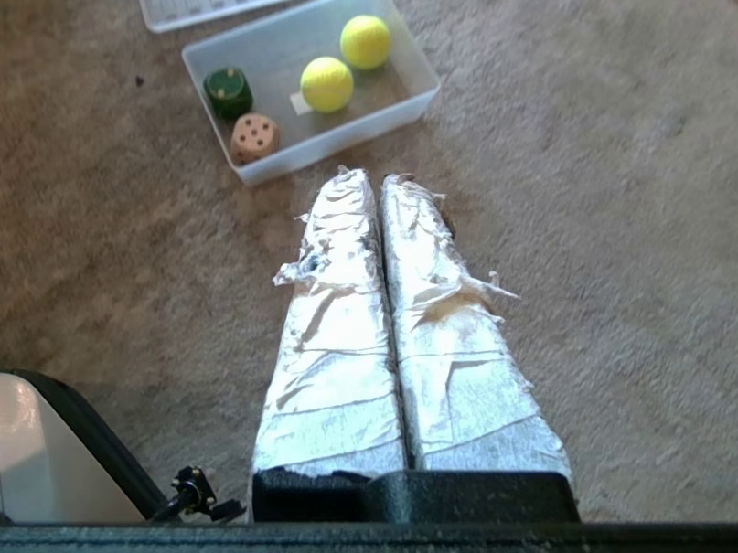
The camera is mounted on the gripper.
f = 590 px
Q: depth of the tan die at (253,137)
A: 69.2 centimeters
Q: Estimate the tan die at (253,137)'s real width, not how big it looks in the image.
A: 5.8 centimeters
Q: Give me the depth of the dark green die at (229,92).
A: 71.0 centimeters
